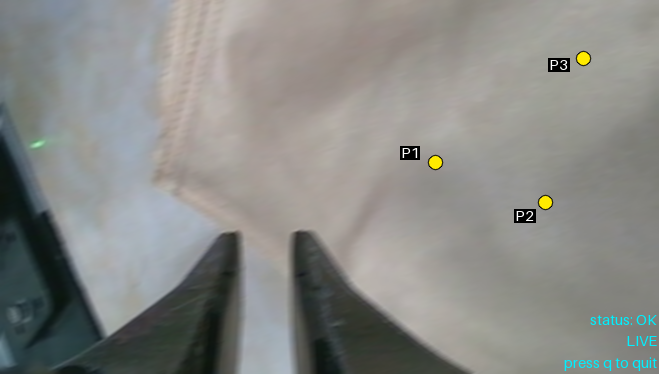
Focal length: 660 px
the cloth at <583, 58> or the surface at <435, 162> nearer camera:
the cloth at <583, 58>
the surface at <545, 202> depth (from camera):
151 mm
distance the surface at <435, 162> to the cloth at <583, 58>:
44 mm
